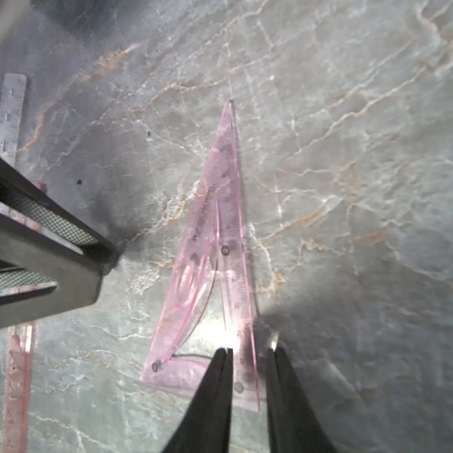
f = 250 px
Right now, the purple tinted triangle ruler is 4.4cm from the gripper tips.
